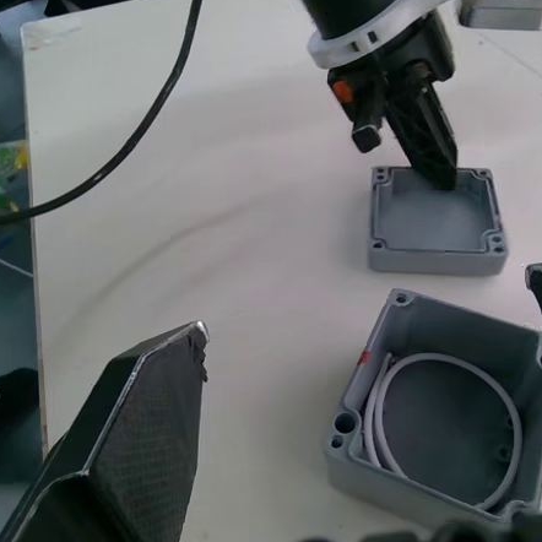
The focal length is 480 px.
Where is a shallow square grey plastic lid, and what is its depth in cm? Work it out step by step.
Pixel: (438, 221)
Opposite edges: (371, 219), (501, 222)
Span in the image = √((501 - 371)² + (222 - 219)²) = 130 px
Actual span ≈ 6.9 cm
Depth = focal length × actual span / span in the image = 480 × 6.9 / 130 = 25.5 cm
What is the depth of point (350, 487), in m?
0.174
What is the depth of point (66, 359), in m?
0.215
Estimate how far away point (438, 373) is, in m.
0.203
